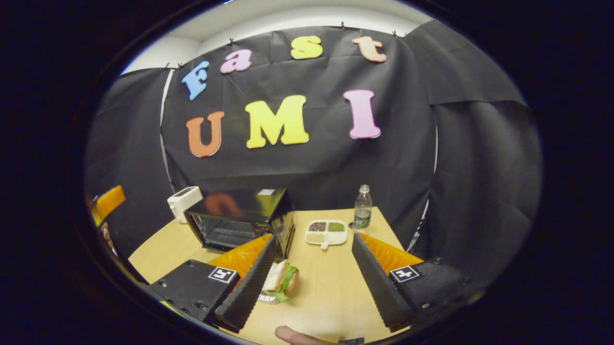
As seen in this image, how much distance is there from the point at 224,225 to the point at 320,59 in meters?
1.092

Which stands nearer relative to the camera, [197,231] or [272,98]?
[197,231]

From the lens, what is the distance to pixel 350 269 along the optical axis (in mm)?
371

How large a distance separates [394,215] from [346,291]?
0.674m

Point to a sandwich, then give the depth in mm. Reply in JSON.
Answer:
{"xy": [280, 279], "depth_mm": 220}

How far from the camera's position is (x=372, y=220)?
2.031 ft

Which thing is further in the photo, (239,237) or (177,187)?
(177,187)

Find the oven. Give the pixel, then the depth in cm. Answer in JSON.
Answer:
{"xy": [240, 218], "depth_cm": 38.1}

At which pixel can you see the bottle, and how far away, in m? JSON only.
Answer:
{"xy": [362, 207], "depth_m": 0.477}

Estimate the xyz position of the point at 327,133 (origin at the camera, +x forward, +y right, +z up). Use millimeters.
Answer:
(763, 91, 243)

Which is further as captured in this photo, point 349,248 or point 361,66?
point 361,66

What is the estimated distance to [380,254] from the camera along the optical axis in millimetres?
94

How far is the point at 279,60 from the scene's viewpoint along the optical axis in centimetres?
66.1

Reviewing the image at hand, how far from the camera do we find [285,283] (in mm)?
226

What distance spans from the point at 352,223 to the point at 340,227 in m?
0.070

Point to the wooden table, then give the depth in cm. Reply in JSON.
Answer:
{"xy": [331, 287], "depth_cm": 30.9}

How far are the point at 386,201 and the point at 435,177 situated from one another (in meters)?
0.337

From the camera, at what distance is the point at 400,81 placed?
0.599 m

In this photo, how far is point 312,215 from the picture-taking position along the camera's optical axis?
718 millimetres

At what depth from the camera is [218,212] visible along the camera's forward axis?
0.404 m

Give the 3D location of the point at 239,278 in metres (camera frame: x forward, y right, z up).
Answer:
(0.063, -0.041, -0.067)
